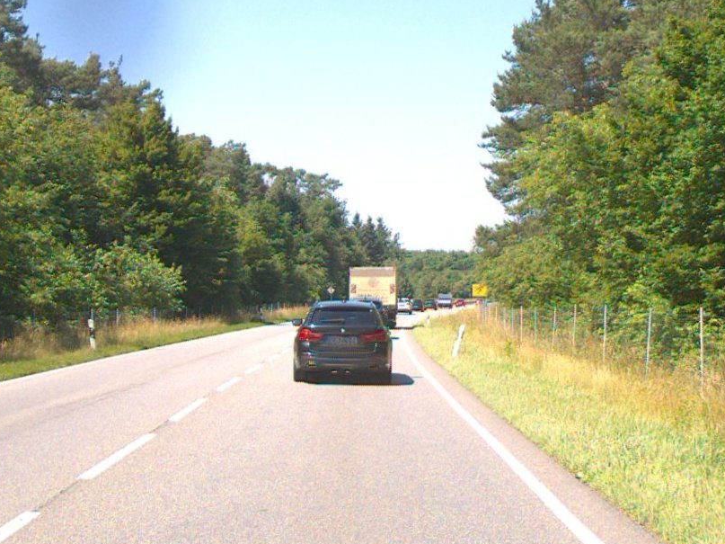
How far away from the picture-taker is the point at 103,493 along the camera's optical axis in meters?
11.4

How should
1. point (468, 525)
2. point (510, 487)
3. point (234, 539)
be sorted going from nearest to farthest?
point (234, 539) → point (468, 525) → point (510, 487)

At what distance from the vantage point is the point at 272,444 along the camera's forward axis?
15.4m

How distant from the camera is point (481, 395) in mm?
23752

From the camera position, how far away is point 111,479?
40.1ft

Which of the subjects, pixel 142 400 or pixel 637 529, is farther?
pixel 142 400

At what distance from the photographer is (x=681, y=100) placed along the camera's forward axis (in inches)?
1666

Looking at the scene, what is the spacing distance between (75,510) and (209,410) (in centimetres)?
952

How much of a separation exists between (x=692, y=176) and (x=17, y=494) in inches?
1114

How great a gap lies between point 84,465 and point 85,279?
155 feet

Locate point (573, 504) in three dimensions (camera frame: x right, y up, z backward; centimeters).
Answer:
(162, -170, -1109)

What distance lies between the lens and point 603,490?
12054 mm

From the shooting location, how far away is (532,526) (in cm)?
1003

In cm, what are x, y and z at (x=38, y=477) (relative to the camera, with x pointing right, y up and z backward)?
(-276, -167, -1231)

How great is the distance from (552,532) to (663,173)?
95.4 feet

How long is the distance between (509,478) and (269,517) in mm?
3090

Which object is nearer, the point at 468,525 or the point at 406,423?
the point at 468,525

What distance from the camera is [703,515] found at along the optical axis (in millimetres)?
9635

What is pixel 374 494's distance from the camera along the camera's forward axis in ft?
38.1

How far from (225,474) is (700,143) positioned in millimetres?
28630

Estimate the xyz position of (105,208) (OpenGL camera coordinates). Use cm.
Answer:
(-1384, 327, -7827)

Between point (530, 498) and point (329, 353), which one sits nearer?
point (530, 498)

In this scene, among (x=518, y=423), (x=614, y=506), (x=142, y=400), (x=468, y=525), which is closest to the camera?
(x=468, y=525)
